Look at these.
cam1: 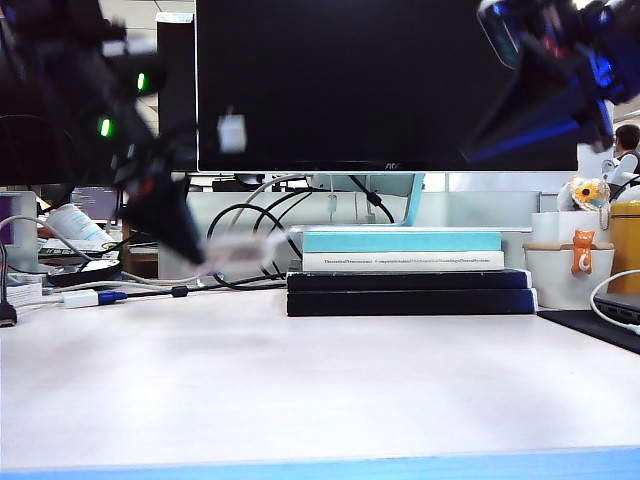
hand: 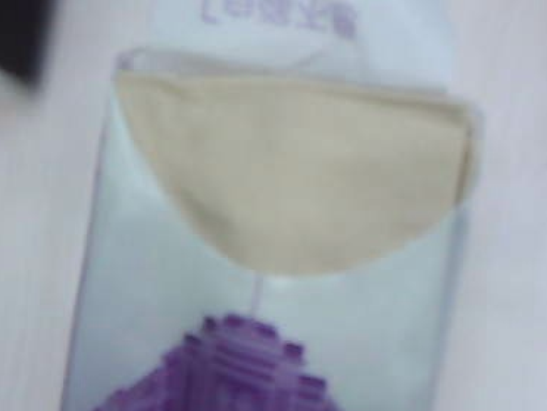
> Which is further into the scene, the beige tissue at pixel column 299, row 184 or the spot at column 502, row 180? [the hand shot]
The spot at column 502, row 180
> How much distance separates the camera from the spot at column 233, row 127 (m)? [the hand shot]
0.090 m
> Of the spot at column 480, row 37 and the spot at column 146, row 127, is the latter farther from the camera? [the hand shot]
No
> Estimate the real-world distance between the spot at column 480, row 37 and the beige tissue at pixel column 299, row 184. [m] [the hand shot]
0.114 m
